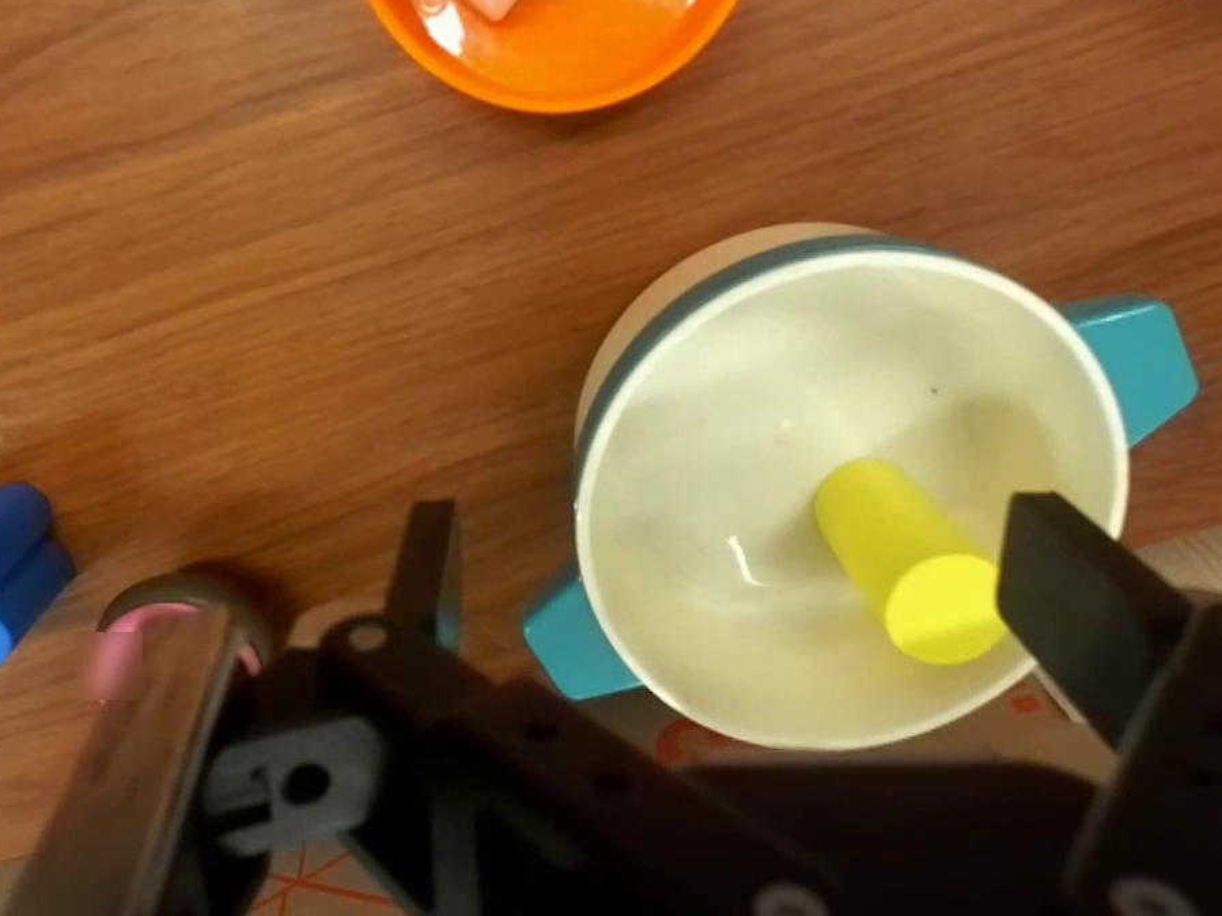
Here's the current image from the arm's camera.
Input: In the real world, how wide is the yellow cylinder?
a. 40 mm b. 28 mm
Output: b. 28 mm
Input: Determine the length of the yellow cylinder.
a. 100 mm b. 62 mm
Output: b. 62 mm
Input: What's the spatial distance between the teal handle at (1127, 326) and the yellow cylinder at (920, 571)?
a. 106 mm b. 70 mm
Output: b. 70 mm
